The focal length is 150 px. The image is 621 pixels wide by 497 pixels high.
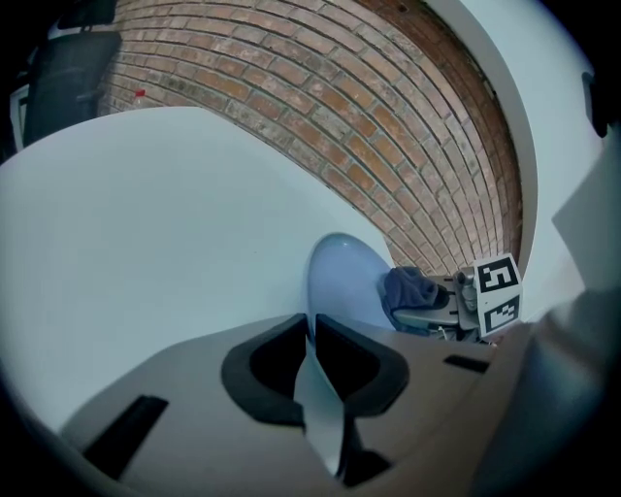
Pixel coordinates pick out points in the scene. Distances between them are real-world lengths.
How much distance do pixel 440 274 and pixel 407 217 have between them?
510 mm

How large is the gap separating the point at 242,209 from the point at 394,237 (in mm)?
577

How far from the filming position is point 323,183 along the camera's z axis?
17.82 inches

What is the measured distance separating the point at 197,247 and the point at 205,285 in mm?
40

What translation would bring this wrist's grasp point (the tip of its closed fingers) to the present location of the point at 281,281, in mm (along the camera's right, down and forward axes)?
(-40, -12, 57)

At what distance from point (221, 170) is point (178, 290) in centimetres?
19.4

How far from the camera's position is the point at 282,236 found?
0.209 meters

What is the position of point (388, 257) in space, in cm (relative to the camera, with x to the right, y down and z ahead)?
(25.5, 3.8, 43.3)

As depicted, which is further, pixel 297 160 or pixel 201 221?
pixel 297 160

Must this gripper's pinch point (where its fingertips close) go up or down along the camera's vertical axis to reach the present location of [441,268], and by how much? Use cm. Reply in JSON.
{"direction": "down", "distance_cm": 7.2}

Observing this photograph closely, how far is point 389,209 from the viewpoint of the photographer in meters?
0.479

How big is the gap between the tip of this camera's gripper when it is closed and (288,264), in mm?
89

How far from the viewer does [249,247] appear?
0.541ft

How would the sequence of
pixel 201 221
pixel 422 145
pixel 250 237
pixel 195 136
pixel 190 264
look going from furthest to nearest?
pixel 422 145 → pixel 195 136 → pixel 250 237 → pixel 201 221 → pixel 190 264

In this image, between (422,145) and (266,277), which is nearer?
(266,277)

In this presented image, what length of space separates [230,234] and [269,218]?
0.223 feet

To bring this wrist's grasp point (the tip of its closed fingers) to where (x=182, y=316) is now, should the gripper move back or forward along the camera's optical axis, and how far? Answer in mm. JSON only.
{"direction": "back", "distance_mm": 23}

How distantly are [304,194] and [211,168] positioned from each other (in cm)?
19.6

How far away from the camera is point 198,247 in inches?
4.87

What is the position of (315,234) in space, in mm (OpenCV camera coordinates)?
(12, -21, 262)

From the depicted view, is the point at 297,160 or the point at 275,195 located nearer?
the point at 275,195

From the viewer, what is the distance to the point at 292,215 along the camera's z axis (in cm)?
25.1

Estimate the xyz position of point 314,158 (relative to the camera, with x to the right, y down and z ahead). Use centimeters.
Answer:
(1.8, -26.5, 40.5)

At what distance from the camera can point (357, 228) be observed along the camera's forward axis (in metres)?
0.404

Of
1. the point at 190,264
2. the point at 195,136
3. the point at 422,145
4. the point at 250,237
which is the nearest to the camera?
the point at 190,264

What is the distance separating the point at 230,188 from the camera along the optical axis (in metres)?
0.191

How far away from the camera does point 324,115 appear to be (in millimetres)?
321
